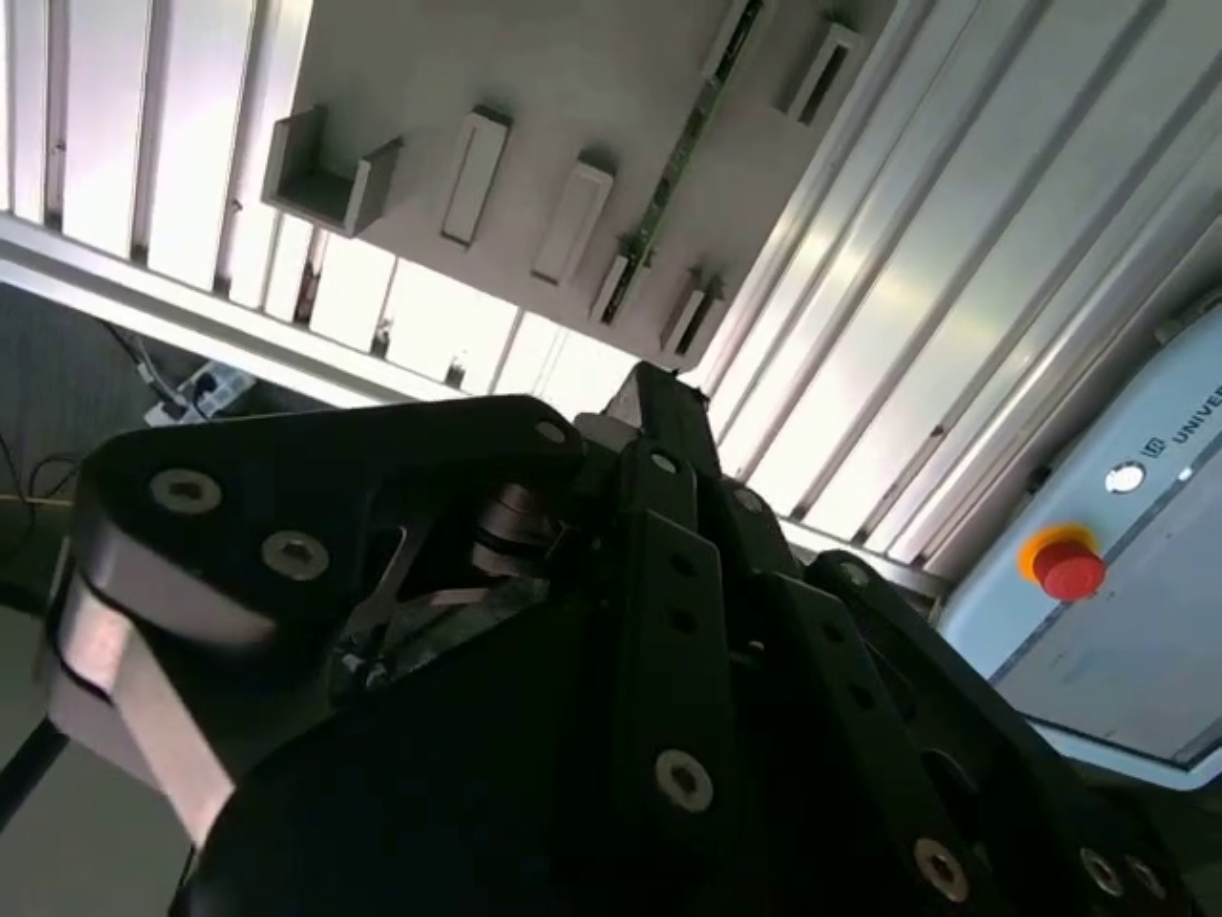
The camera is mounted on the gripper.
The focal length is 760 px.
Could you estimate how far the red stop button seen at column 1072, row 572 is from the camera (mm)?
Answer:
about 356 mm
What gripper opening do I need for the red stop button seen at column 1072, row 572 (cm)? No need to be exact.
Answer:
about 3 cm
